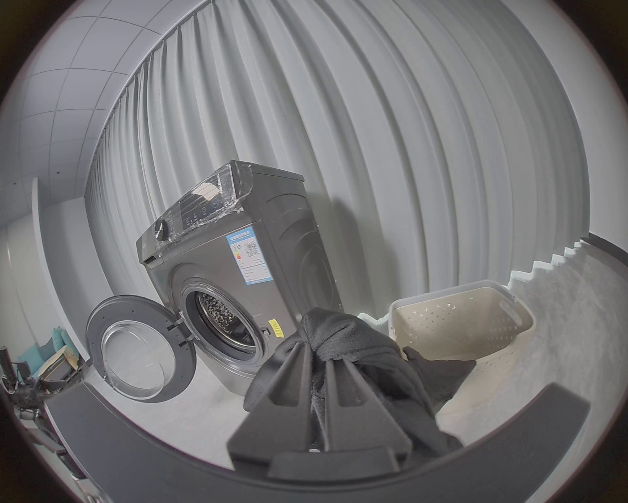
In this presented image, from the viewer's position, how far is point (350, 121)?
687mm

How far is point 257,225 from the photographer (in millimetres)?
307

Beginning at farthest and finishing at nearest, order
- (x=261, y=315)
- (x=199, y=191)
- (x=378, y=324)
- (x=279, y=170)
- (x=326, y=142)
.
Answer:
1. (x=378, y=324)
2. (x=326, y=142)
3. (x=279, y=170)
4. (x=261, y=315)
5. (x=199, y=191)

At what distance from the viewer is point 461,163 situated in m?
0.583

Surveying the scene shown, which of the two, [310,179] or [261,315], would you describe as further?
[310,179]

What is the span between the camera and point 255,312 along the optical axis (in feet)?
1.239

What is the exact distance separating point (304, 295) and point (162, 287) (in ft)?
1.740

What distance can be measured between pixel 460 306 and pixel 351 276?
21.63 inches

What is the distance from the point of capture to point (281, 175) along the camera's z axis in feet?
1.490

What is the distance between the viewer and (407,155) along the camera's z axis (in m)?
0.660

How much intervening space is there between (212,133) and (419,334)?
55.01 inches

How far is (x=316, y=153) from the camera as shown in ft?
2.510

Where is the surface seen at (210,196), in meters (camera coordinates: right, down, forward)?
(-0.204, -0.107, 0.296)

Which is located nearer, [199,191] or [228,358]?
[199,191]

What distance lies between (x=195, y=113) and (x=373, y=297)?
157.4 cm

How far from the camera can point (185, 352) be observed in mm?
486

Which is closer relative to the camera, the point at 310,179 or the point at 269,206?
the point at 269,206

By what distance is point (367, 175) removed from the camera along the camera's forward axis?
0.755m

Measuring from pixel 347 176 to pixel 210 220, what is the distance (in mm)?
596

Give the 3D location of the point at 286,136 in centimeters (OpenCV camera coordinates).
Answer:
(-12.8, -53.6, 69.9)

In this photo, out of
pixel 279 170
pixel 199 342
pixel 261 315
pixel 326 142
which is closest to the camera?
pixel 261 315

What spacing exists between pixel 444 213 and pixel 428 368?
0.682 meters

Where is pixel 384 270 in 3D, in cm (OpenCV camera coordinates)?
(37.1, 10.6, 85.2)
